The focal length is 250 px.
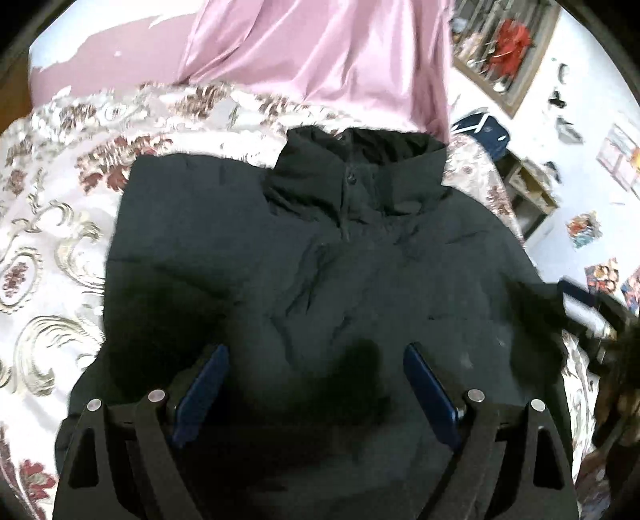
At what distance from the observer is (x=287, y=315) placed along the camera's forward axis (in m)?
0.147

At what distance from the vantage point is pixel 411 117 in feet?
2.815

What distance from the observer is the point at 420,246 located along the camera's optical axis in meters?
0.232

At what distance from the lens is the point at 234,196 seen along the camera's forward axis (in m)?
0.196

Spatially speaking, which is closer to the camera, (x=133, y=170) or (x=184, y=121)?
(x=133, y=170)

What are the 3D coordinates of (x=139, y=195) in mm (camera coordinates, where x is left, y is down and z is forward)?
(136, -63, 146)

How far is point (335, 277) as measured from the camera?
181mm

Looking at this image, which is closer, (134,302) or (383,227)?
(134,302)

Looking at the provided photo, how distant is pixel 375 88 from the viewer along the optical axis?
732mm

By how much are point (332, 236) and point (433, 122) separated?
101.7 centimetres

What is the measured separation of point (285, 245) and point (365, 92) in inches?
36.33

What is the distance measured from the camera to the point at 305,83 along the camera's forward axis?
0.746m

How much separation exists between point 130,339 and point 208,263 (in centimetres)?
6.7

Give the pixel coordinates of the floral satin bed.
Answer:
(52, 240)

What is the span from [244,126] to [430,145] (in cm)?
31.5

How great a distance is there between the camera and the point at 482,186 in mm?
790

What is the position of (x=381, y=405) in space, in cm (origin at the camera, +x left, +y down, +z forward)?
(-3.7, 7.3, 12.4)

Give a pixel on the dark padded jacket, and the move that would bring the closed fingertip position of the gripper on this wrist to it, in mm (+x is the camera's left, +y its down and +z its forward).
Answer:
(320, 260), offset (-3, -47, 57)

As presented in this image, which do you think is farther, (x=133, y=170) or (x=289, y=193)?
(x=289, y=193)
